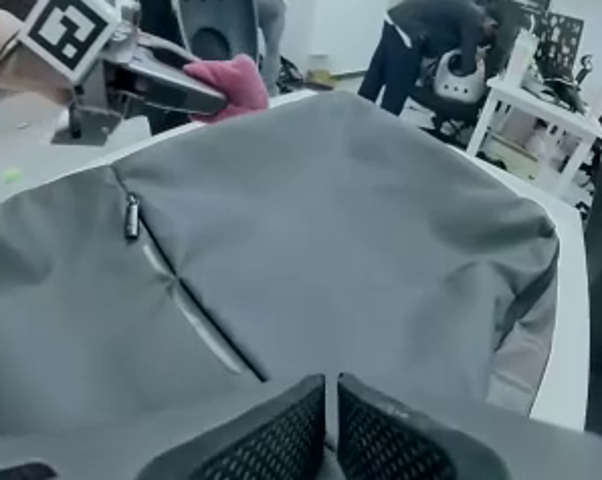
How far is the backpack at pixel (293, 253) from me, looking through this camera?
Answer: Approx. 197 mm
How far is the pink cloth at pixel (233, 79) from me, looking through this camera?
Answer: Approx. 277 mm
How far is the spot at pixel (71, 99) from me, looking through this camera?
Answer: Approx. 235 mm
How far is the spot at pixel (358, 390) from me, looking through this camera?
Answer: Approx. 91 mm
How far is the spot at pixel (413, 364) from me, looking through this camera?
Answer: Approx. 145 mm
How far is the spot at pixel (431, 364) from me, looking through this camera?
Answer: Approx. 143 mm
